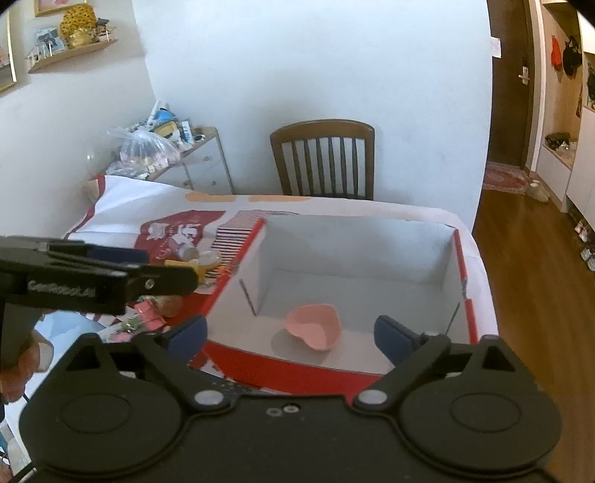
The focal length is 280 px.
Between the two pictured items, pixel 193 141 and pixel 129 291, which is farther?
pixel 193 141

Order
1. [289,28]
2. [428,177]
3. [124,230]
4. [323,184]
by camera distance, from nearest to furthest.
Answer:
[124,230], [289,28], [428,177], [323,184]

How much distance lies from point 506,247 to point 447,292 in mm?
1596

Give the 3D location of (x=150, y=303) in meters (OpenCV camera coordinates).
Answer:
(-0.240, 0.099, 0.399)

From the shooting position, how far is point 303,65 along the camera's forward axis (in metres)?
0.99

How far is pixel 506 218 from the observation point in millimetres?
1643

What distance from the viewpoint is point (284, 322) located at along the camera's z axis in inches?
14.79

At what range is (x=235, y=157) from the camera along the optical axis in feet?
4.48

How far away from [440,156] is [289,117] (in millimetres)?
694

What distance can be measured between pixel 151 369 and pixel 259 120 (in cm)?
129.6

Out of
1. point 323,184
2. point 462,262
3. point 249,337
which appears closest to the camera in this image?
point 462,262

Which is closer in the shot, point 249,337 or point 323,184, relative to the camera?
point 249,337

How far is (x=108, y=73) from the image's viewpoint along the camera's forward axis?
898 mm

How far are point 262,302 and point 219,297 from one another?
11.7 centimetres

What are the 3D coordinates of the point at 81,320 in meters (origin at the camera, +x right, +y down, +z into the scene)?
(-0.447, 0.158, 0.427)

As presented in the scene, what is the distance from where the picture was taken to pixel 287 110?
44.96 inches

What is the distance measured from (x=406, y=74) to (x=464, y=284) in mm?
990

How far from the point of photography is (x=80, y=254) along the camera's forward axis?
172mm

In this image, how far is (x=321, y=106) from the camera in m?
1.09

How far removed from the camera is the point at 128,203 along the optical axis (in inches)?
32.08

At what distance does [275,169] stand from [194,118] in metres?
0.52

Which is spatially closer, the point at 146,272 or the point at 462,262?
the point at 146,272

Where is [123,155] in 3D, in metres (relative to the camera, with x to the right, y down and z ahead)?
(-0.703, -0.359, 0.926)
